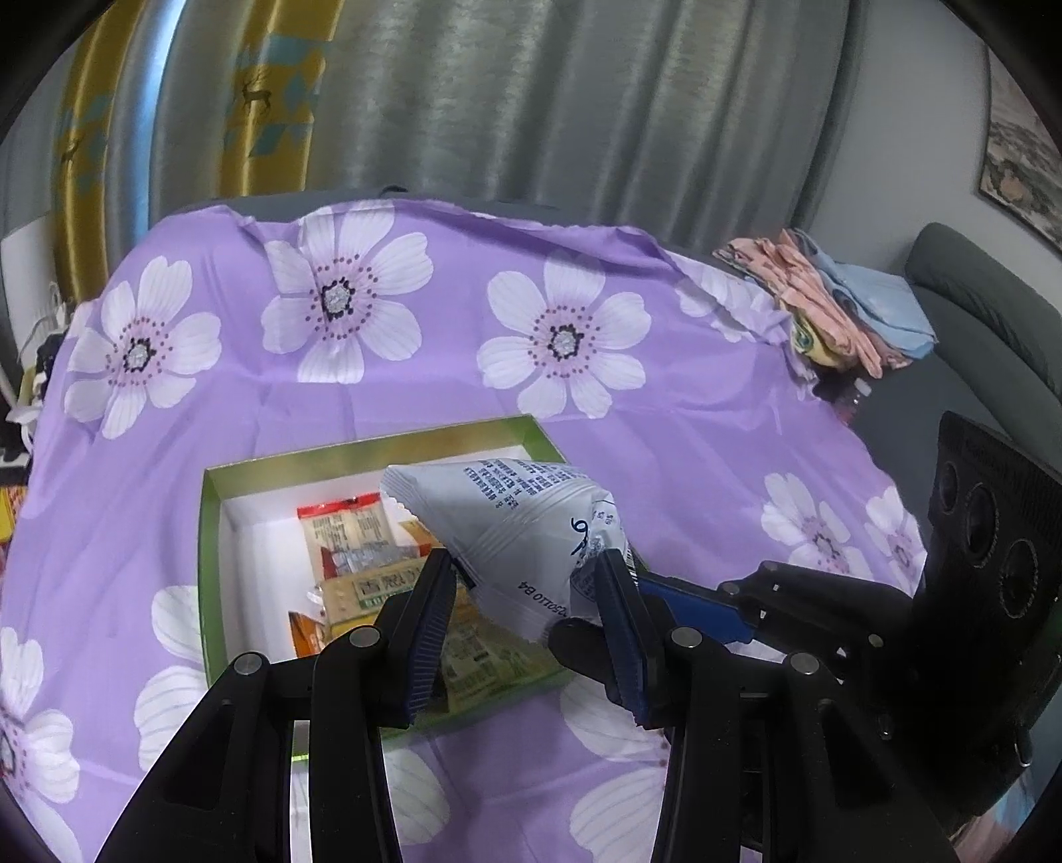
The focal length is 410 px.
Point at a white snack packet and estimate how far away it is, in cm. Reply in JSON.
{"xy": [522, 526], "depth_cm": 10.3}
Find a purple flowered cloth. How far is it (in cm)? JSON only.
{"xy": [233, 340], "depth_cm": 39.6}
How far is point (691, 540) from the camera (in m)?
0.367
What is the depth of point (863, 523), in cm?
48.7
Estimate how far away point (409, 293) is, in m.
0.448
